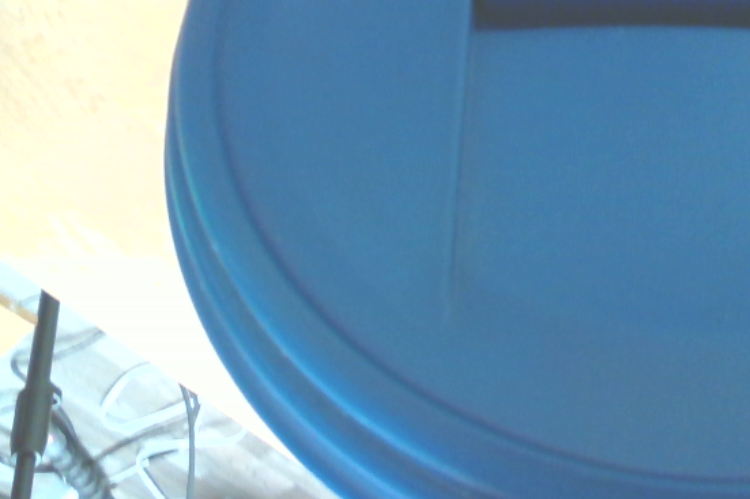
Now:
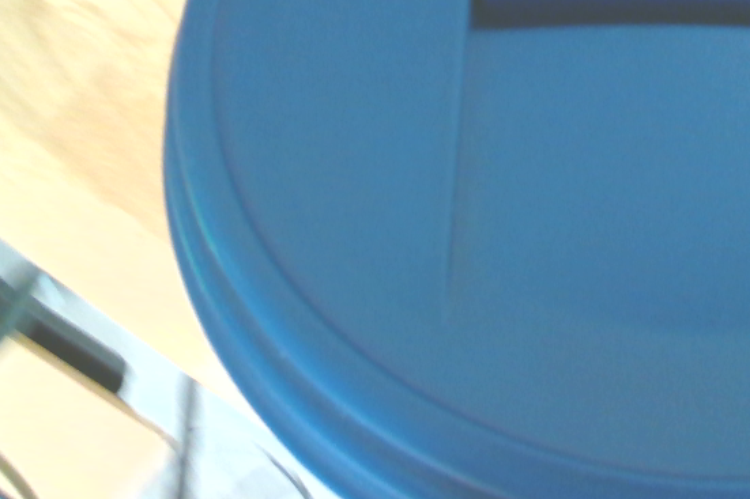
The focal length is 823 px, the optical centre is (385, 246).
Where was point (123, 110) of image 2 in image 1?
[6, 48]
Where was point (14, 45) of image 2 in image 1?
out of view
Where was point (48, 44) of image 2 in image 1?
out of view
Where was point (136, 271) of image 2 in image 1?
[16, 205]
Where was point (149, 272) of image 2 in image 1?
[29, 207]
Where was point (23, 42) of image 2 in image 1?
out of view
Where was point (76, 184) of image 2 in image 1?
out of view
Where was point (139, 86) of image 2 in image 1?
[25, 24]
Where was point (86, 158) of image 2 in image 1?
out of view
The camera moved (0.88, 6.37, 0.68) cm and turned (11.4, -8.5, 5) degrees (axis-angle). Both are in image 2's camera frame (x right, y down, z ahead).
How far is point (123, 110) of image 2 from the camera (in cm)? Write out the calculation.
Same point in image 1: (6, 48)
Lens distortion: small
Corrected for the turn = (6, 48) rotated by (-11.4, 8.5, -5) degrees = (145, 247)
Parallax in y = 247 - 110 = 137 px
Pixels from centre = 247 - 246 = 1 px
Depth = (focal length × move down - pixels from centre × move ahead) / parallax = (823 × 6.37 - 1 × 0.68) / 137 = (5242.51 - 0.68) / 137 = 5241.83 / 137 = 38.3 cm
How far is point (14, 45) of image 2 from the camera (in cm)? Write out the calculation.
Same point in image 1: out of view, so can't triangulate
Depth by eye ≈ 36.2 cm
